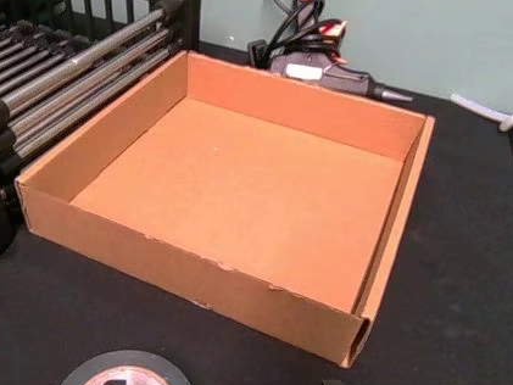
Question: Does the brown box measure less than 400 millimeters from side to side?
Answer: yes

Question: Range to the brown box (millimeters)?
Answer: 327 millimeters

